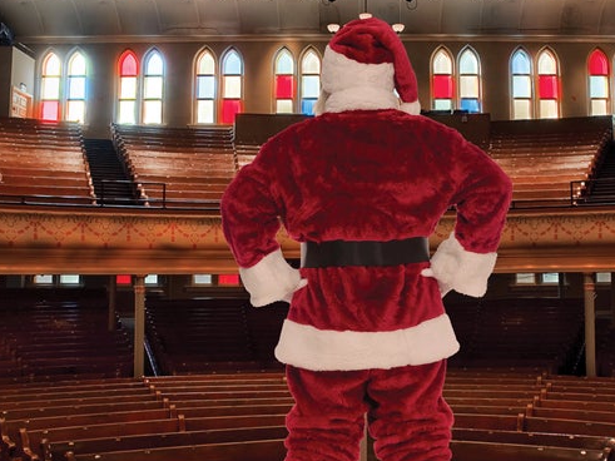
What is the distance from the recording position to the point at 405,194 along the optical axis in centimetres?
191

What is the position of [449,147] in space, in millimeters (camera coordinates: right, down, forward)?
(424, -245, 1964)

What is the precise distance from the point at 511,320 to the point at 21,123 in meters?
12.1

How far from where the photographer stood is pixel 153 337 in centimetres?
1502

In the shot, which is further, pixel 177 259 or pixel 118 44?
pixel 118 44

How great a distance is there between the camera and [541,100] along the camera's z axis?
1759 cm

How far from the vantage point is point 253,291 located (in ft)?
6.79

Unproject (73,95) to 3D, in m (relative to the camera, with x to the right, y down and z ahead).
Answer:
(-6.08, -3.52, 18.46)

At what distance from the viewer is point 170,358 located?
13823mm

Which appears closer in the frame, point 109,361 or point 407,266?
point 407,266

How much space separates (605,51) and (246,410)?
1435 cm

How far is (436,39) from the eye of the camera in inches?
698

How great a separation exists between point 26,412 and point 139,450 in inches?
91.8

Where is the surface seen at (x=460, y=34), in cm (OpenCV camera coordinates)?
(410, -517, 1767)

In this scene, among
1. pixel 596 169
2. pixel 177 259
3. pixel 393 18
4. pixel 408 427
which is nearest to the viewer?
pixel 408 427

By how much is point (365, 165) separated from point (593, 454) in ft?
19.1

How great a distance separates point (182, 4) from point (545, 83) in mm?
9650

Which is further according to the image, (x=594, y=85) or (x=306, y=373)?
(x=594, y=85)

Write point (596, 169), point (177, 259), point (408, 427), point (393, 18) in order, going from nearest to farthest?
point (408, 427), point (177, 259), point (596, 169), point (393, 18)

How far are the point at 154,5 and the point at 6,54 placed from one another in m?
3.84

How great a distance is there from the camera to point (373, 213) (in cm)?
189

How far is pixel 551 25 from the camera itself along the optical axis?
683 inches

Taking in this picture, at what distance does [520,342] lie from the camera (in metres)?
14.0
